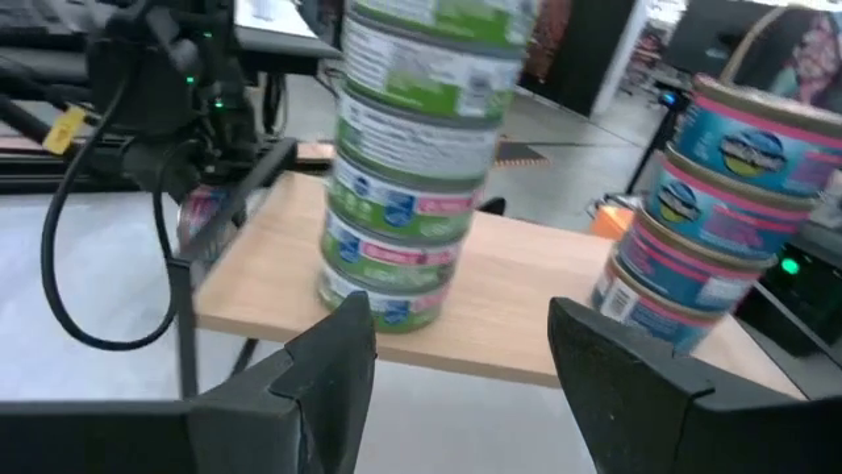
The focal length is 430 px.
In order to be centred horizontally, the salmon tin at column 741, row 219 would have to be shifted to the left.
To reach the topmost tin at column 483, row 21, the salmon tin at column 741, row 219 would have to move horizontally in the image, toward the left.
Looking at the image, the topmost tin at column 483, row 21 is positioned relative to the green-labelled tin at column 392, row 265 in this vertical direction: up.
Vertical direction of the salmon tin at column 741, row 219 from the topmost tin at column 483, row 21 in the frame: down
